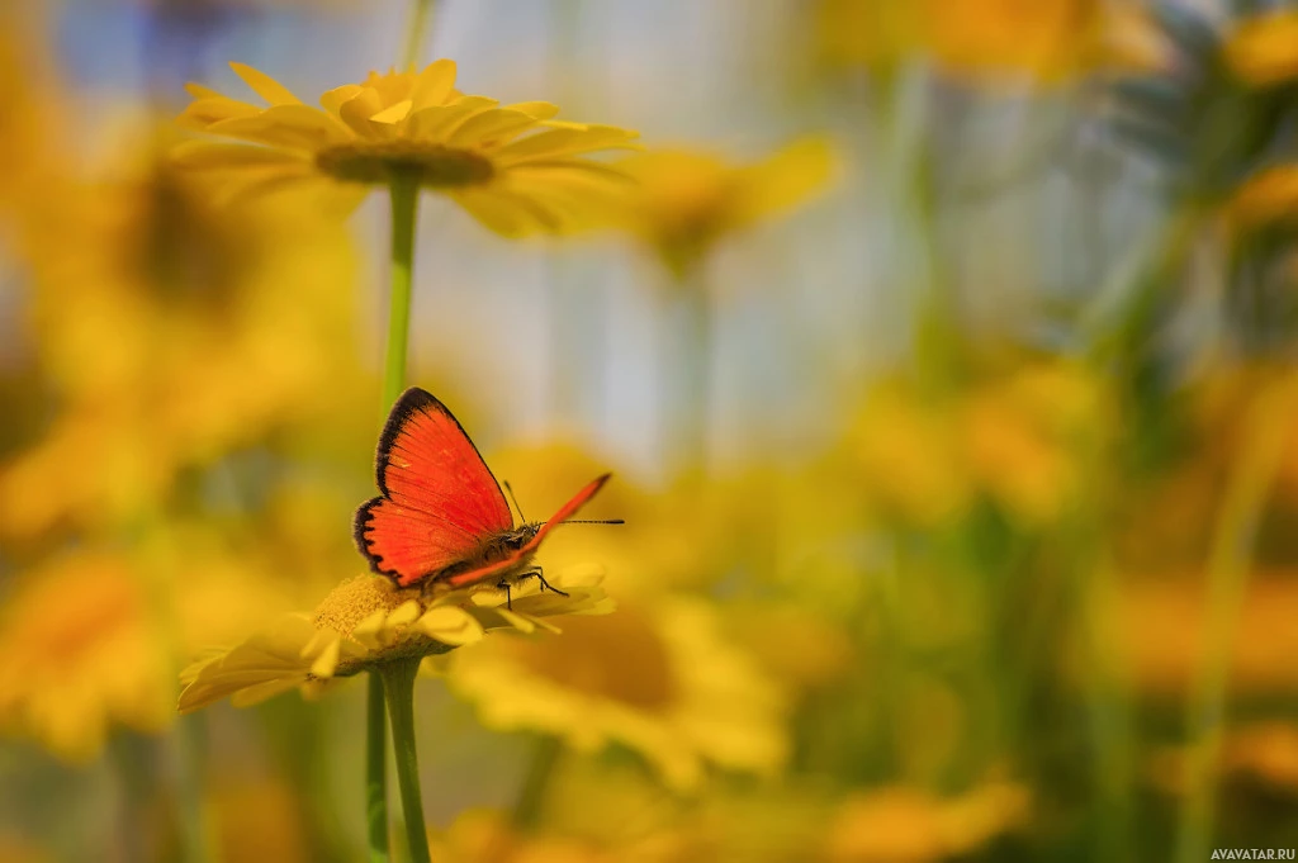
**Question:** How far does the yellow daisy flower at column 411, row 146 lie from the point of view of this shot (inches)?
**Answer:** The camera is 6.5 inches from the yellow daisy flower at column 411, row 146.

**Question:** What's the distance between the butterfly at column 448, row 506 and the yellow daisy flower at column 411, row 146 (inches)?
**Answer:** That's roughly 1.4 inches.

**Question:** Depth to the butterfly, please. Measure in inches.
**Answer:** Approximately 6.0 inches.

**Question:** How much length does the yellow daisy flower at column 411, row 146 have (inches)?
**Answer:** Maybe 1.6 inches.

